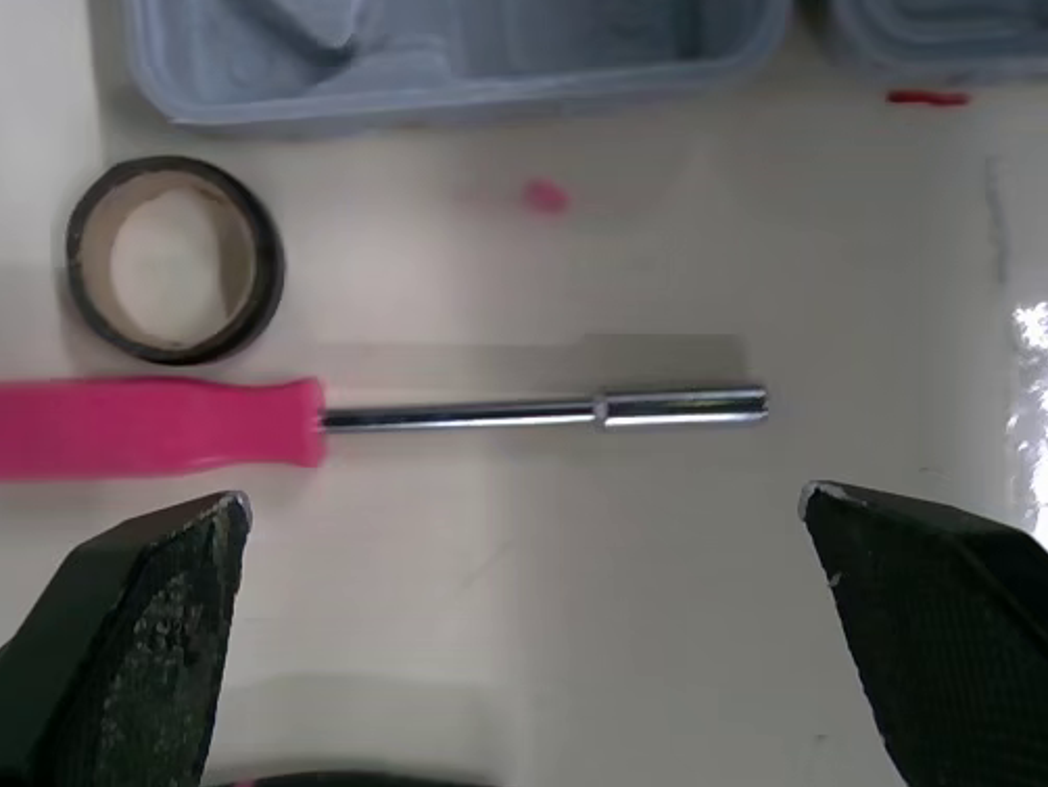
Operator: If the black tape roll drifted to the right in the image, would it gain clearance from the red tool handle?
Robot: yes
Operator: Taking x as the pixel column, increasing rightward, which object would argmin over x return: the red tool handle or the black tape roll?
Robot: the red tool handle
